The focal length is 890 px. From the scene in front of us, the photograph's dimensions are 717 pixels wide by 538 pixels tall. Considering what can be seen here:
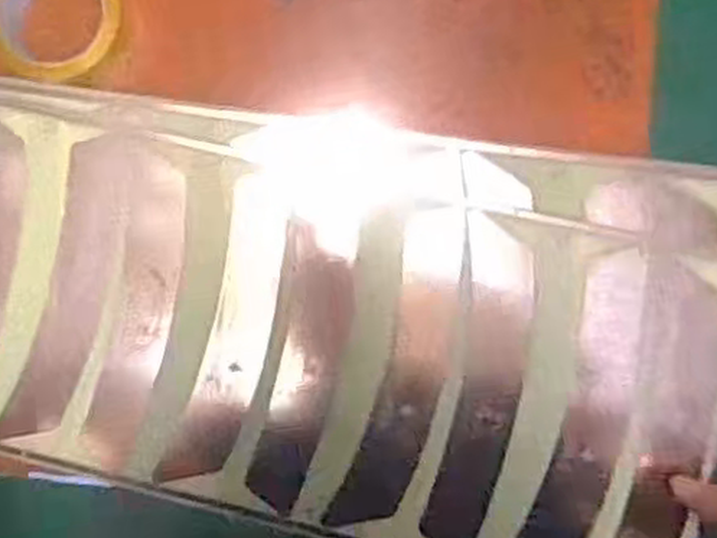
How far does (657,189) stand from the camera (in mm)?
651

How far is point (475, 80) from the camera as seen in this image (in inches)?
27.13

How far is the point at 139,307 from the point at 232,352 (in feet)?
0.25

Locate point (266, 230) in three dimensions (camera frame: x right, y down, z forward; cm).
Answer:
(-6.6, -2.8, 62.9)

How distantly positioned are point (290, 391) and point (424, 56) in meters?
0.27

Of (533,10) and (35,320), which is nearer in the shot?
(35,320)

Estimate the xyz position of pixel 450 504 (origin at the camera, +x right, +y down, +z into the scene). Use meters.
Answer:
(0.059, 0.161, 0.650)

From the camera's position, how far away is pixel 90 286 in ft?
2.05

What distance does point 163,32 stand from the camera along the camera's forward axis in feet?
2.18

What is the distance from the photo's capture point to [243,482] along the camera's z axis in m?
0.64

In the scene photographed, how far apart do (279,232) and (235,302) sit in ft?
0.19

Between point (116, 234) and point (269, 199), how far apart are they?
0.11 meters

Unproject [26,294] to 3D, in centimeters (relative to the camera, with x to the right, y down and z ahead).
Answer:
(-24.2, 2.0, 62.1)

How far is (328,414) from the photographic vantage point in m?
0.64

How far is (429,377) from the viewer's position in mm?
639

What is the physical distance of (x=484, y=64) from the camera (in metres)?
0.69

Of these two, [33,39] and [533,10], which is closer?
[33,39]

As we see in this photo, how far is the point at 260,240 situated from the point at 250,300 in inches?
1.73

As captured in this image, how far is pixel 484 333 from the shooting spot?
2.115ft

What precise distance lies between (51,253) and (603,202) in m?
0.39
